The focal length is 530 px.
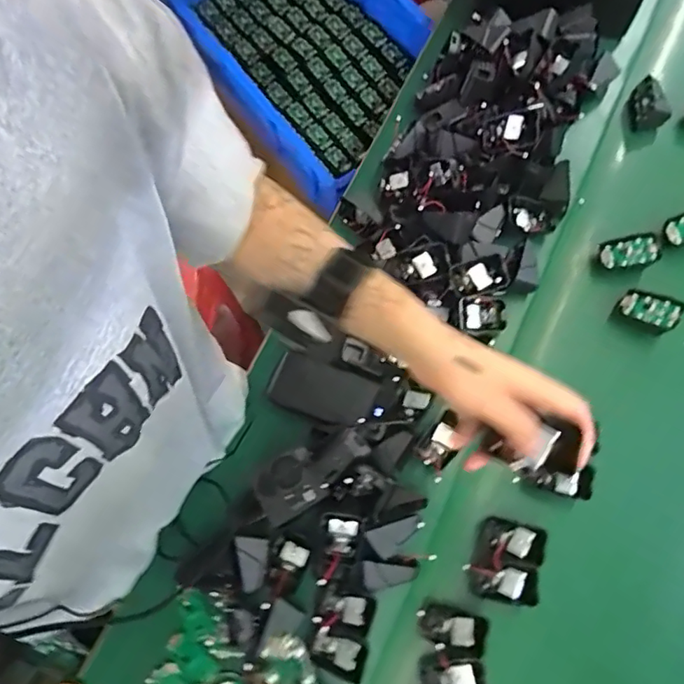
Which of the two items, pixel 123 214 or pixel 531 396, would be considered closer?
pixel 123 214

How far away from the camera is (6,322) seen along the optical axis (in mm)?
217

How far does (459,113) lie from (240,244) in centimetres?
47.1

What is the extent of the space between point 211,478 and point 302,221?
1.139ft

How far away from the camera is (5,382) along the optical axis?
0.729 ft

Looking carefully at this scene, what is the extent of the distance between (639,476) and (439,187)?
17.44 inches

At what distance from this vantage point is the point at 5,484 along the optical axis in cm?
24.4

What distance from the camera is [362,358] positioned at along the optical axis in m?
0.67

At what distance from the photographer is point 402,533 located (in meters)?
0.57

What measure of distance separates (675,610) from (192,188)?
68.5 cm

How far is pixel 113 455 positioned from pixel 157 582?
13.81 inches

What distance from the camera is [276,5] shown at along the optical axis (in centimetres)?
127.1

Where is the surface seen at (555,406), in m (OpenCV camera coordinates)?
(0.153, 0.048, 0.383)

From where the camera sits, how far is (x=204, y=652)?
0.57 metres

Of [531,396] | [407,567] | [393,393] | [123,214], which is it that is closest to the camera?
[123,214]

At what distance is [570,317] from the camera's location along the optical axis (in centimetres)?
75.1

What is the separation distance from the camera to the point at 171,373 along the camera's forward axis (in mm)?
352

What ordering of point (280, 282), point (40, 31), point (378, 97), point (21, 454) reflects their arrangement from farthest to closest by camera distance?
1. point (378, 97)
2. point (280, 282)
3. point (21, 454)
4. point (40, 31)

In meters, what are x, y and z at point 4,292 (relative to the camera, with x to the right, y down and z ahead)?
(-0.138, -0.019, 0.214)

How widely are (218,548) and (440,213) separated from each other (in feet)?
1.62

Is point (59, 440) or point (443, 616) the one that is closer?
point (59, 440)

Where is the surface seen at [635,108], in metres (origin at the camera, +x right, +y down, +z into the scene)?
(0.425, -0.335, 0.821)
